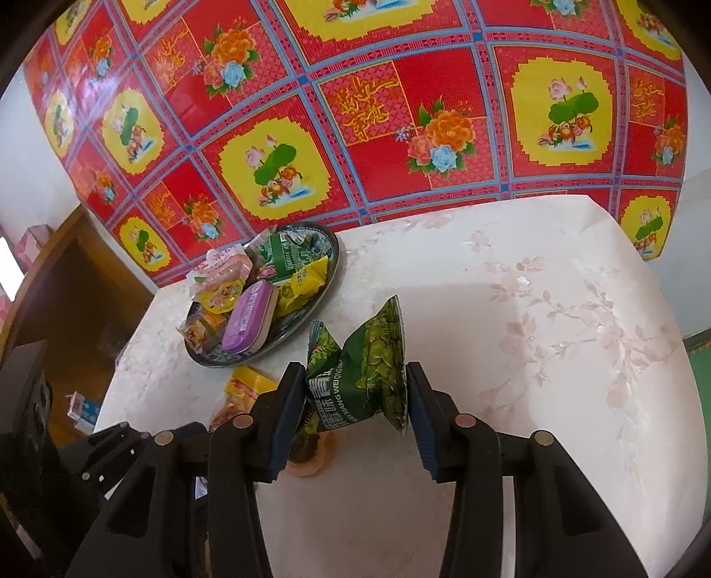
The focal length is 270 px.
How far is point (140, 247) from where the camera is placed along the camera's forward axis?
35.6 centimetres

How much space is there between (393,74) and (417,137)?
0.06m

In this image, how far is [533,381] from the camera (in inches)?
4.49

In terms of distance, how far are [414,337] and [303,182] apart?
0.19 m

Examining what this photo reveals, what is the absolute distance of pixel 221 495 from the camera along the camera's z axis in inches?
1.80

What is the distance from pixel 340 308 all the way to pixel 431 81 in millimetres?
199

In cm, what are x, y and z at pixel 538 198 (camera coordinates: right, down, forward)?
(16.7, -9.1, 19.8)

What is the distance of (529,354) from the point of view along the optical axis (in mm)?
124

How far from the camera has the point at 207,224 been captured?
0.31 metres

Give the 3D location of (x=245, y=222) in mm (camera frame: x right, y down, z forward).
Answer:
(-134, -92, 302)

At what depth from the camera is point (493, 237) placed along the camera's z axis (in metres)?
0.19

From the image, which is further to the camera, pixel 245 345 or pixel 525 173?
pixel 525 173

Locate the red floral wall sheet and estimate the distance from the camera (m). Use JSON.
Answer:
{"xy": [356, 111], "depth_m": 0.192}

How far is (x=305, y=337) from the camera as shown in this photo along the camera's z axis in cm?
19.7

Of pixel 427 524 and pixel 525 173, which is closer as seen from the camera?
pixel 427 524

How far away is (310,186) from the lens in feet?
0.84

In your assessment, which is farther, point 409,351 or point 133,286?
point 133,286

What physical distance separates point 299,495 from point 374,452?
5.1 cm
